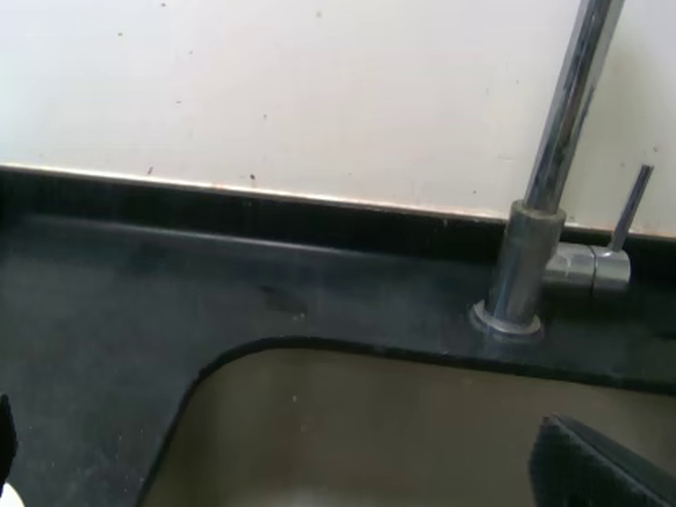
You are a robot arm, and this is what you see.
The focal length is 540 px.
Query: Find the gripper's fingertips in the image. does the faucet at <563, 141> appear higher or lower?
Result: higher
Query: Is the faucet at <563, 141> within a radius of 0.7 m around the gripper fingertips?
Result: yes
